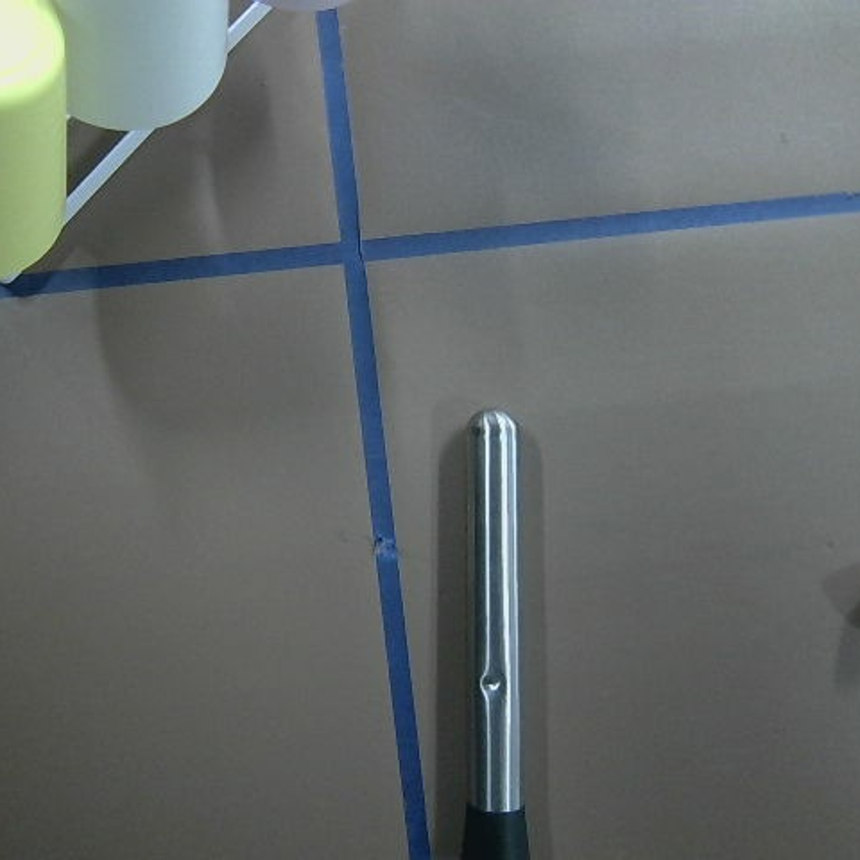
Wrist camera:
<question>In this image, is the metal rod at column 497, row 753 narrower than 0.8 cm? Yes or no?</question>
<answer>no</answer>
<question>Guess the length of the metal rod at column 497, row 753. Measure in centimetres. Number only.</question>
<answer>17.3</answer>
